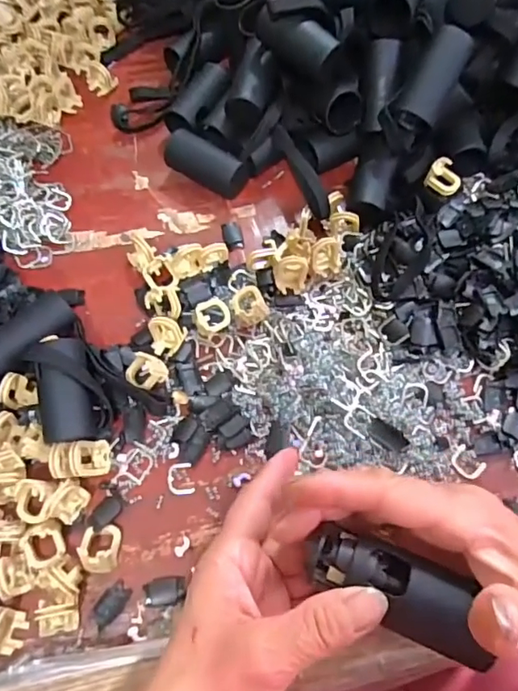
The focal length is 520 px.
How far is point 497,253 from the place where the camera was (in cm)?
36.9

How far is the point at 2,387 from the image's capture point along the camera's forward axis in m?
0.33

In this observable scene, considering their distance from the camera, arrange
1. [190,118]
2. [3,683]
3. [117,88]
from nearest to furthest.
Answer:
[3,683], [190,118], [117,88]

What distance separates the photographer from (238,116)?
390 millimetres

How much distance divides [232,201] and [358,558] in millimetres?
290

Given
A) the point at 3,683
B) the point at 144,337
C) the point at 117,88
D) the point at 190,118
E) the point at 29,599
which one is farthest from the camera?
the point at 117,88

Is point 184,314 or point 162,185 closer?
point 184,314

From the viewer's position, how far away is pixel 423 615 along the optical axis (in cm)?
20.0

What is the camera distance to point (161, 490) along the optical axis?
1.062 ft

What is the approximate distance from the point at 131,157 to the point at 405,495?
1.139 feet

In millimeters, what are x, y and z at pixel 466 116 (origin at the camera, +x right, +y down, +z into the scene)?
(155, -170, 386)

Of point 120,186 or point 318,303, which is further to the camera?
point 120,186

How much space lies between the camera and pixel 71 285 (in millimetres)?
379

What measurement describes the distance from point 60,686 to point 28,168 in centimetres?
35.4

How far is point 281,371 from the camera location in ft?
1.12

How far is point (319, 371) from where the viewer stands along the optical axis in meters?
0.34

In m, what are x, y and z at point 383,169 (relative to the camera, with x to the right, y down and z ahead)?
(0.093, -0.131, 0.386)

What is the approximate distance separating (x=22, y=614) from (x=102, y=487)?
0.08 m

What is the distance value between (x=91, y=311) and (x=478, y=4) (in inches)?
13.17

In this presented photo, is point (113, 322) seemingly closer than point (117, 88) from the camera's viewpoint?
Yes

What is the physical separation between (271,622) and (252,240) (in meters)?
0.27

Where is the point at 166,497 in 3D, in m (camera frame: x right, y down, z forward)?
(-0.057, 0.094, 0.322)

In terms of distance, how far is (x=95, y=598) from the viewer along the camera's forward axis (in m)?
0.30
